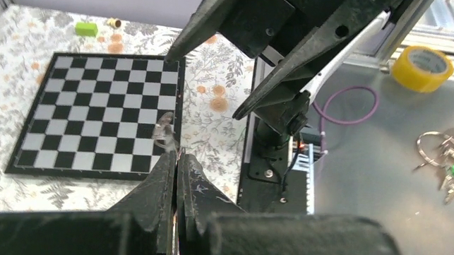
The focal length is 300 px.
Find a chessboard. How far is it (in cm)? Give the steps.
Position in the image: (107, 94)
Opposite edges: (29, 112), (181, 119)
Size in pixels = √((181 − 29)² + (119 − 112)²) = 152 px
Real size ≈ 31.3 cm
Depth = focal length × real size ÷ size in pixels = 300 × 31.3 ÷ 152 = 61.8 cm
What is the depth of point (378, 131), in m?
0.623
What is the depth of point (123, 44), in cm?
77.0
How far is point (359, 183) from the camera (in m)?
0.556
